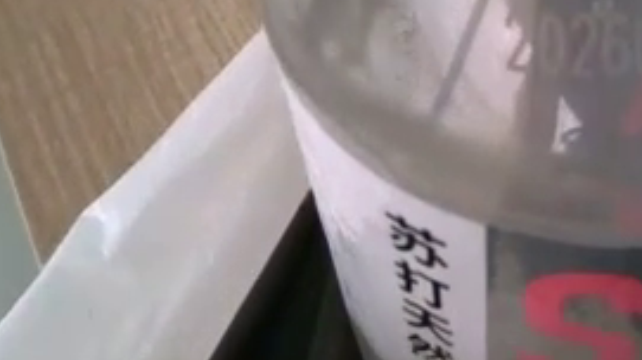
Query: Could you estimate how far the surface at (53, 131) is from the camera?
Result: Roughly 258 mm.
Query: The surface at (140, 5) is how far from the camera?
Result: Roughly 274 mm.
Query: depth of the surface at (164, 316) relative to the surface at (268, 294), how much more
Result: Roughly 118 mm.
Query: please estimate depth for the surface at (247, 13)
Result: Roughly 261 mm.
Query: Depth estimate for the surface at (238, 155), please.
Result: Roughly 229 mm.
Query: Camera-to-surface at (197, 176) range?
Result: Roughly 230 mm.
